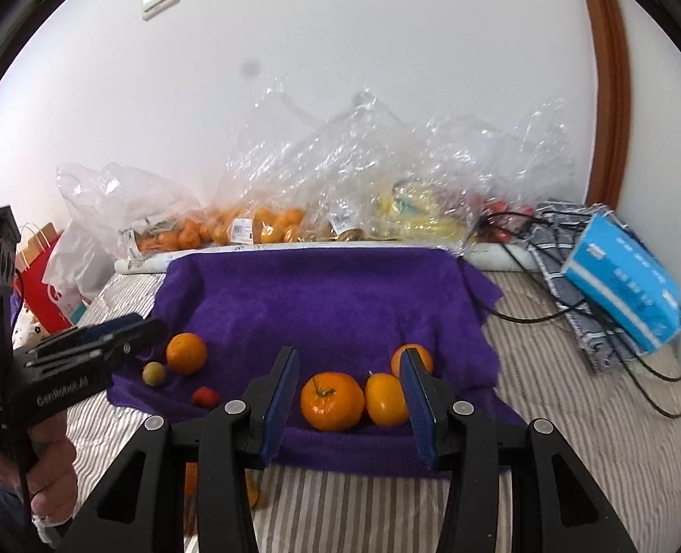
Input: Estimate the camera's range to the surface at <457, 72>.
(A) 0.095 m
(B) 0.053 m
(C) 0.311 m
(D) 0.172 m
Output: (C) 0.311 m
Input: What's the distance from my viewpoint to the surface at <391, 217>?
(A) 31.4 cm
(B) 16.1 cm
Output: (A) 31.4 cm
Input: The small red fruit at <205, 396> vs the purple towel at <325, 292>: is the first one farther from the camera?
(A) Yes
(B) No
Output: (B) No
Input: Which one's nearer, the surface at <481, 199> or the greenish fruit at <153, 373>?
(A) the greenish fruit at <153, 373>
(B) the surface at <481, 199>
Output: (A) the greenish fruit at <153, 373>
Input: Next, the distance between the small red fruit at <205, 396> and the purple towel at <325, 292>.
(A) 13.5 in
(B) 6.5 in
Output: (B) 6.5 in
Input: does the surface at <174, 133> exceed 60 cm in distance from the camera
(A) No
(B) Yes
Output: (A) No
